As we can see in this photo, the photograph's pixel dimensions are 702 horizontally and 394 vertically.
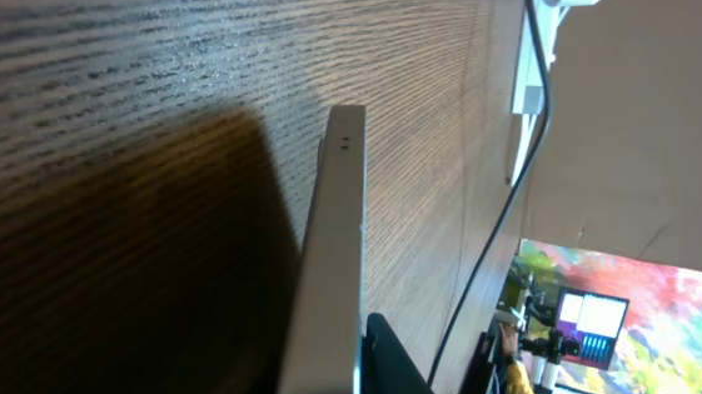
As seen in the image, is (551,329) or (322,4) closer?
(322,4)

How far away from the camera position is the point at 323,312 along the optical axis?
62mm

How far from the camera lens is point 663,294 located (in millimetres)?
2108

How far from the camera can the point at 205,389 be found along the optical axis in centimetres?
8.6

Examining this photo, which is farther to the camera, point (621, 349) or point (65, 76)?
point (621, 349)

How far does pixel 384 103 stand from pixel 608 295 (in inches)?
99.95

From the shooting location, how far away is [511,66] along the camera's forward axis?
13.89 inches

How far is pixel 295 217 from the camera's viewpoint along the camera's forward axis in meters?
0.104

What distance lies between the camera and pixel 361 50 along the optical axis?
0.384ft

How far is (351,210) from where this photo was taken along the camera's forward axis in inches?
3.02

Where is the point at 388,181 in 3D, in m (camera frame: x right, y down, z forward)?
(0.014, -0.006, 0.156)

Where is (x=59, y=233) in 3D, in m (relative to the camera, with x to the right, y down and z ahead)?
(-0.040, 0.005, 0.054)

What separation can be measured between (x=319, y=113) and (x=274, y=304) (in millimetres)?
50

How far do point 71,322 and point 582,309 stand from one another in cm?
261.6

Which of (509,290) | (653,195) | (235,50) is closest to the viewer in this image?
(235,50)

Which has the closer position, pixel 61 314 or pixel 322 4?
pixel 61 314

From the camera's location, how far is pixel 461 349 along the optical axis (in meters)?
0.420

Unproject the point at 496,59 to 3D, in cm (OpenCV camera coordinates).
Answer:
(10.4, -9.9, 29.2)

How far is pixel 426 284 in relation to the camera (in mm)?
238

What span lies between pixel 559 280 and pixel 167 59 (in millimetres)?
2584

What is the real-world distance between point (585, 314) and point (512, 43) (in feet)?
7.738

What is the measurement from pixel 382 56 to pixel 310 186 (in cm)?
5.3

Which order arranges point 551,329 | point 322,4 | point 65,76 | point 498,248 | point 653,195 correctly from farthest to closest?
1. point 551,329
2. point 653,195
3. point 498,248
4. point 322,4
5. point 65,76
